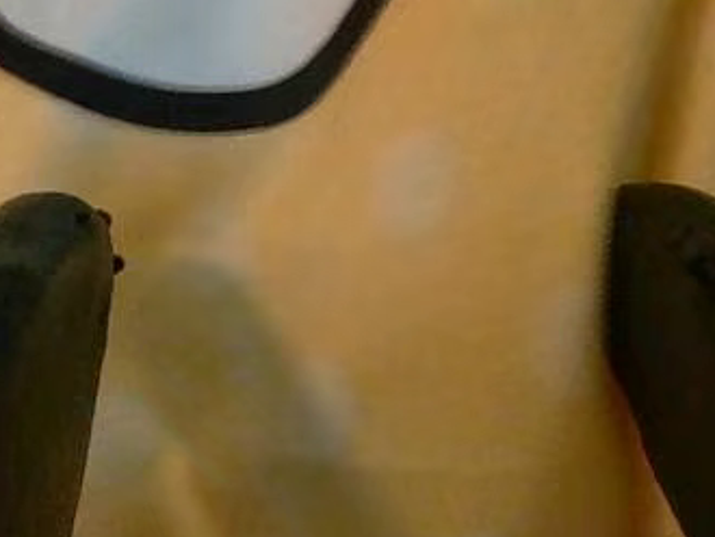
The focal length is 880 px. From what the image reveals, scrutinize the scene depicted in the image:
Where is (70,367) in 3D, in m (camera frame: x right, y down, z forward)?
(-0.028, 0.010, 0.086)

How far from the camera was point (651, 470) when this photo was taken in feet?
0.323

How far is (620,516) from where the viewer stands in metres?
0.096

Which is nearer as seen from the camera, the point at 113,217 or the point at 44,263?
the point at 44,263

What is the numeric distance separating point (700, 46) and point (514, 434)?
0.048 meters

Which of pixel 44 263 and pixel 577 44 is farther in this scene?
pixel 577 44

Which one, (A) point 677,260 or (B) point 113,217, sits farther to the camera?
(B) point 113,217

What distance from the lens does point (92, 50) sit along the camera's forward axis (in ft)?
0.374

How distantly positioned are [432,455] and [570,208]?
0.030 m

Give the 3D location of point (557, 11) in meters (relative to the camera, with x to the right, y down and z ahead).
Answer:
(0.023, -0.029, 0.099)

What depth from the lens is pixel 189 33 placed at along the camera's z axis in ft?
0.363

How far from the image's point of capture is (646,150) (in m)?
0.099

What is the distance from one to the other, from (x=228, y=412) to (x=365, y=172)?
0.105ft

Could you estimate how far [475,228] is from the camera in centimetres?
9.6

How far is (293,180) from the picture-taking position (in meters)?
0.105

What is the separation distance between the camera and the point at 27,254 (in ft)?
0.257

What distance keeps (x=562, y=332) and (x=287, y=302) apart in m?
0.030

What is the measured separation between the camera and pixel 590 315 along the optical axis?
9.5 centimetres

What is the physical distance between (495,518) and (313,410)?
22 mm

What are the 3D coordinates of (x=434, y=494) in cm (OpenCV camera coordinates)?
(0.8, 2.3, 9.6)

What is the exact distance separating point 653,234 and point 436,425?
3.0cm
